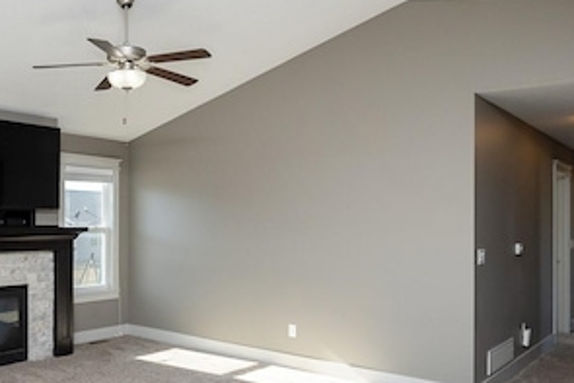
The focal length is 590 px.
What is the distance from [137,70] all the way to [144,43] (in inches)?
50.8

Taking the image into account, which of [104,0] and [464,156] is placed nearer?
[104,0]

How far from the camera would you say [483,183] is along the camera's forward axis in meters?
5.10

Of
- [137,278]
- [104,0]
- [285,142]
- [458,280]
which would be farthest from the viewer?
[137,278]

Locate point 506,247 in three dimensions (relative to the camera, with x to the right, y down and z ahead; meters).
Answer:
(1.86, 0.51, 5.64)

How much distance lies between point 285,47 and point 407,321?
2.63m

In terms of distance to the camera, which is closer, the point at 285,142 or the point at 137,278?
the point at 285,142

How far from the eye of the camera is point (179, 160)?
21.8 feet

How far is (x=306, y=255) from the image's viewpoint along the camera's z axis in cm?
571

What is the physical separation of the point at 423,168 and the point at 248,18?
187 centimetres

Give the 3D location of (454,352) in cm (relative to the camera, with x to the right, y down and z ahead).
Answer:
(127, 128, 492)

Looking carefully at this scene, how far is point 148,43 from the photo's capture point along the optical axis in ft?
15.8

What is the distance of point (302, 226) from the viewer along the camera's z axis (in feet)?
18.9

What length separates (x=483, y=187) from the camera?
510 cm

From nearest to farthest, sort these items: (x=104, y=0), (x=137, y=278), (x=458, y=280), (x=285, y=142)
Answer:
(x=104, y=0) → (x=458, y=280) → (x=285, y=142) → (x=137, y=278)

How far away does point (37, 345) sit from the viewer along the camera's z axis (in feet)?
18.4

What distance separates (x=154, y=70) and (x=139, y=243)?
11.6 feet

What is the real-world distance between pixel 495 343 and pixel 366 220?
1450mm

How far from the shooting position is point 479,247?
16.4ft

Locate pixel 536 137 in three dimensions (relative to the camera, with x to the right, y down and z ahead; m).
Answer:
(2.42, -0.52, 6.59)

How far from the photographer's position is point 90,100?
18.7 feet

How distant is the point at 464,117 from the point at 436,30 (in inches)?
29.4
